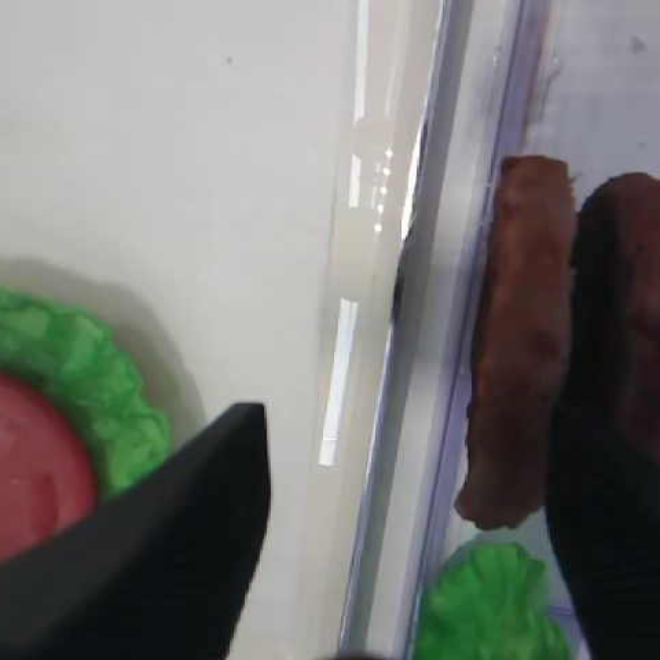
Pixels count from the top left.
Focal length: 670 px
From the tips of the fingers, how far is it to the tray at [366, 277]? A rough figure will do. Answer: approximately 103 millimetres
